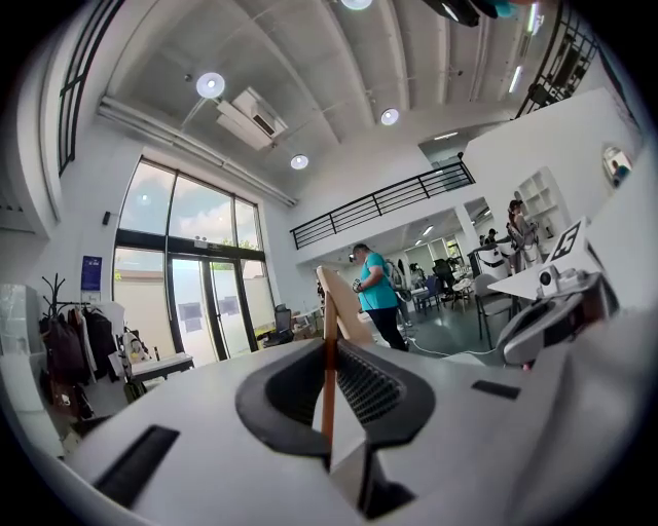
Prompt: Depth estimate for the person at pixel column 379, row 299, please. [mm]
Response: 1709 millimeters.

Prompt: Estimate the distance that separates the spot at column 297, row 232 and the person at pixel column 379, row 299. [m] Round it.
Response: 4.71 meters.

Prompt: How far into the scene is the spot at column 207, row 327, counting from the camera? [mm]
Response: 2499 millimeters.

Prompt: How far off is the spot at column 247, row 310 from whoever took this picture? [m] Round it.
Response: 3.46 meters.

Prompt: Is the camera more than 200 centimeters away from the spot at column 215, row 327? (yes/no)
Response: Yes.

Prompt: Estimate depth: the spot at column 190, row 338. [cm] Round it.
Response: 212 centimeters.

